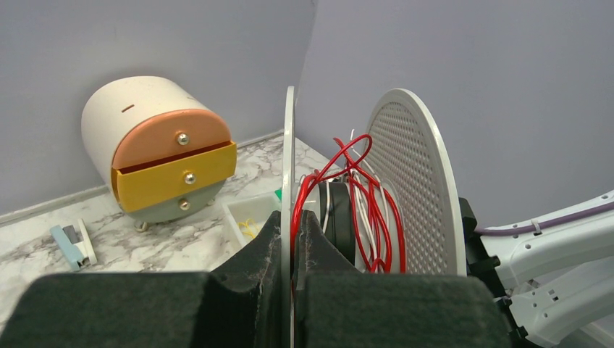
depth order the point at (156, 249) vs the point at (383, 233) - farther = point at (156, 249)
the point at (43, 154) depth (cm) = 58.0
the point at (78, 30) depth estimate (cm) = 51.6
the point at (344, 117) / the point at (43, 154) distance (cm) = 71.8
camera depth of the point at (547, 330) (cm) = 42.7
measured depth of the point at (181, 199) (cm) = 61.1
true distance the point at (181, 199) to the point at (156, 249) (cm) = 10.7
